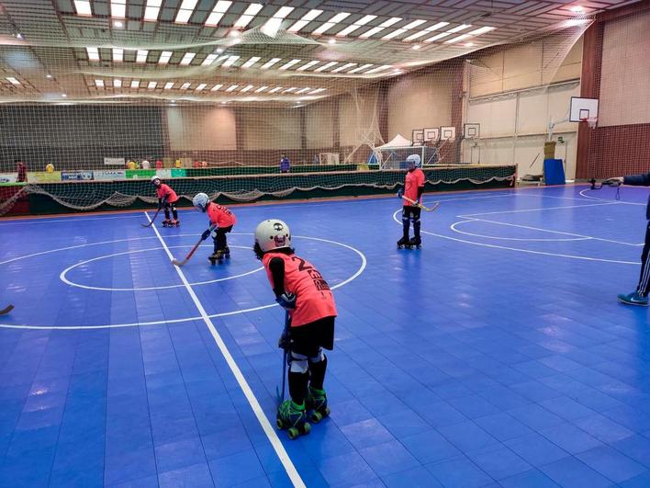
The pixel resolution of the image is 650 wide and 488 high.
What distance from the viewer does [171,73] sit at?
21484mm

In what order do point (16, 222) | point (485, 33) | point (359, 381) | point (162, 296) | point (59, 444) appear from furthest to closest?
point (485, 33) > point (16, 222) > point (162, 296) > point (359, 381) > point (59, 444)

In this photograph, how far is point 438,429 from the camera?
3615 millimetres

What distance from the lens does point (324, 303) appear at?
3486 millimetres

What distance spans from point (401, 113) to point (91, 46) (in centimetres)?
2526

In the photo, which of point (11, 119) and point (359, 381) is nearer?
point (359, 381)

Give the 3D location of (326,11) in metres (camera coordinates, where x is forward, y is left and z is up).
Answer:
(19.72, -0.06, 9.93)

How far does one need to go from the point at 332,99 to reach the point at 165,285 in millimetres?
33081

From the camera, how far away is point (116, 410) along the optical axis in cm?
400

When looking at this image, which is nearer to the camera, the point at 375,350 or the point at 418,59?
the point at 375,350

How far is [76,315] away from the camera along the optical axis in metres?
6.45

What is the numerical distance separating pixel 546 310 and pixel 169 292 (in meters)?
5.63

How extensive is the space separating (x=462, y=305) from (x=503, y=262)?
287cm

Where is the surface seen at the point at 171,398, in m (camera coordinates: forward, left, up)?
(4.20, 1.40, -1.40)

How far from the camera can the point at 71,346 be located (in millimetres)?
5395

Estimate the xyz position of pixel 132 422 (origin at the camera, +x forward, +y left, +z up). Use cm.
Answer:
(382, 159, -147)

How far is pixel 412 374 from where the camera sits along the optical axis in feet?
14.9

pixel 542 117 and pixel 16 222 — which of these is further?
pixel 542 117

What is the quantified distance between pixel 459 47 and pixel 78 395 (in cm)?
2512

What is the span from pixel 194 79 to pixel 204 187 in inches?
402

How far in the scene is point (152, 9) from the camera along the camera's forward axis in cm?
1880

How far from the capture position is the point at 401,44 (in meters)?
24.5

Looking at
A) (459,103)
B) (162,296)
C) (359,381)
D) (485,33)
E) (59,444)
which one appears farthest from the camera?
(459,103)
